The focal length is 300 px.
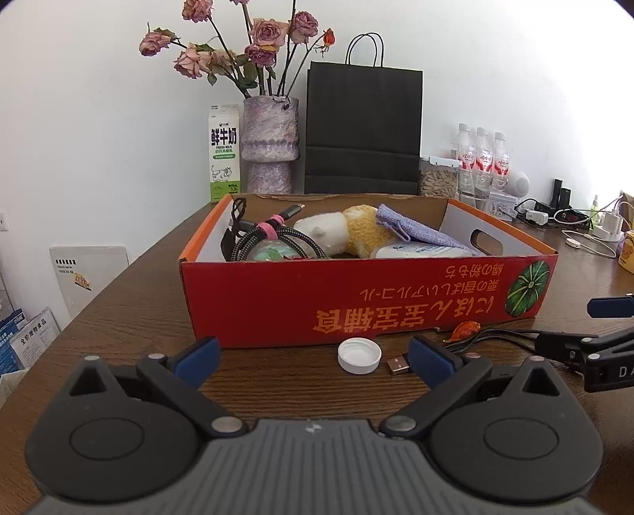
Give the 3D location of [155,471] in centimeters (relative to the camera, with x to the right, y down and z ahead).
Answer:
(-3.0, 3.9, 3.9)

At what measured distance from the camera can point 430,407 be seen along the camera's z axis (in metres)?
0.07

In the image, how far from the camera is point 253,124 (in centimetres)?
57.5

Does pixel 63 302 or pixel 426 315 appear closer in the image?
pixel 426 315

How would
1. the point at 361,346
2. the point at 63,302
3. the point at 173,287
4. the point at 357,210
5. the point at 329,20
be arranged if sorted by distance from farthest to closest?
1. the point at 63,302
2. the point at 329,20
3. the point at 357,210
4. the point at 173,287
5. the point at 361,346

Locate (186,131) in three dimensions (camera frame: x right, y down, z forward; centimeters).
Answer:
(-34.1, -35.6, 68.0)

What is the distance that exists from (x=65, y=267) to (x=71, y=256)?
72mm

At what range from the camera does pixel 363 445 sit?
52 millimetres

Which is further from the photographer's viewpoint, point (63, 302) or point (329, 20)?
point (63, 302)

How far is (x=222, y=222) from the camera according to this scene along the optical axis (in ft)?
0.96

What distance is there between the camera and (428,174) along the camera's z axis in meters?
0.62

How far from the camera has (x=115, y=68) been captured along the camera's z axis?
58.0 cm

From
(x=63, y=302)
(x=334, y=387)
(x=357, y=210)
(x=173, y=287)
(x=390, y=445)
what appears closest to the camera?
(x=390, y=445)

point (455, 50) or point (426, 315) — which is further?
point (455, 50)

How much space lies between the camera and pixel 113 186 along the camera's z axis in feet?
2.39

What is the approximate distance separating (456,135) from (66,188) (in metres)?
1.24

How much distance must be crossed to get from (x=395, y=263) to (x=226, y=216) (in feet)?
0.68

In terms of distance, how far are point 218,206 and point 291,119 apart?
15.13 inches

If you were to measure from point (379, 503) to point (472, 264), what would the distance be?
0.20m

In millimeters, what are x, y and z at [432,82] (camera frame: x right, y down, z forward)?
(308, -481, 626)

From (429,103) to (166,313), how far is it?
75.8 cm

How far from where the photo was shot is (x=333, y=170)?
62.1 centimetres

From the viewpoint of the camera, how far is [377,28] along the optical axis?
570mm
